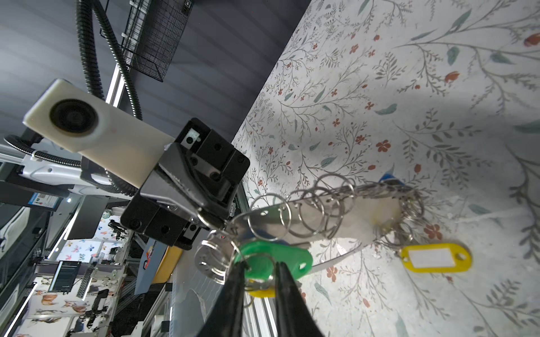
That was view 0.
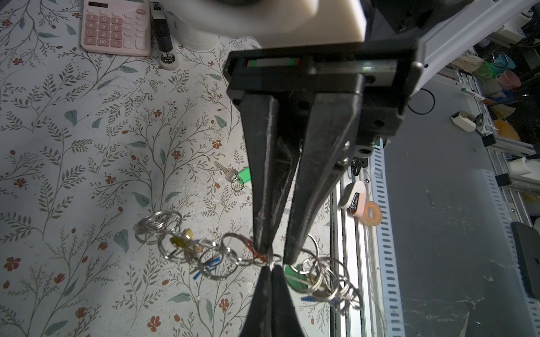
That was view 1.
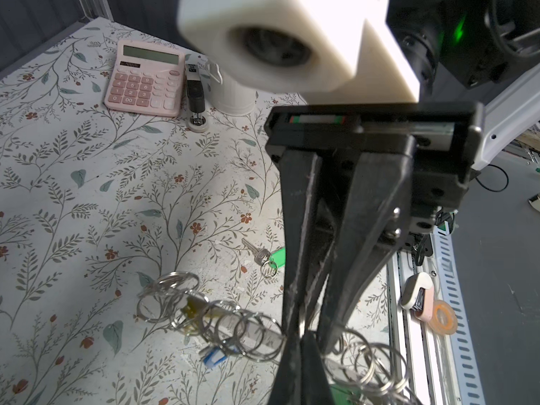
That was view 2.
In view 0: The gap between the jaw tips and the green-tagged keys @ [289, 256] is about 32 millimeters.
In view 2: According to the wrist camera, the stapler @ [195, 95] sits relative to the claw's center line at 66 millimeters up.
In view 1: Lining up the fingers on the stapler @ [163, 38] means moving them 200 millimeters left and 134 millimeters up.
